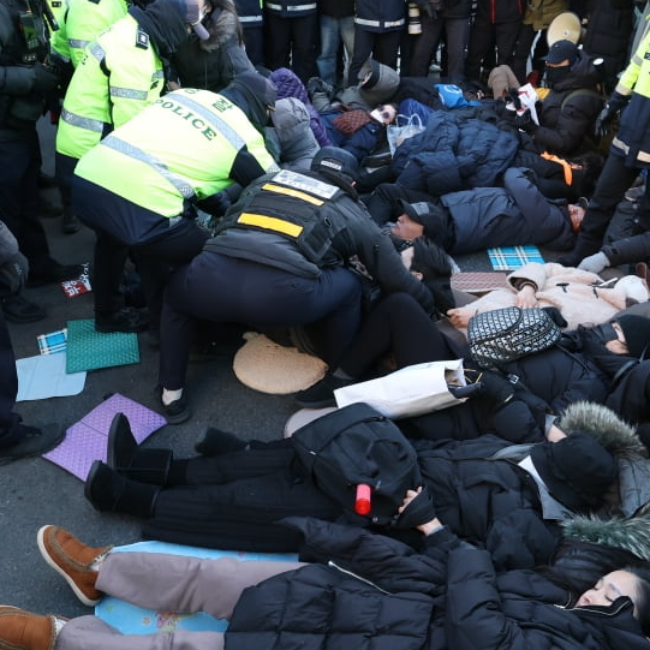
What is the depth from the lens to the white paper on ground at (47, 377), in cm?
363.0
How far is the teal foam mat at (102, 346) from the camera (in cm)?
384.0
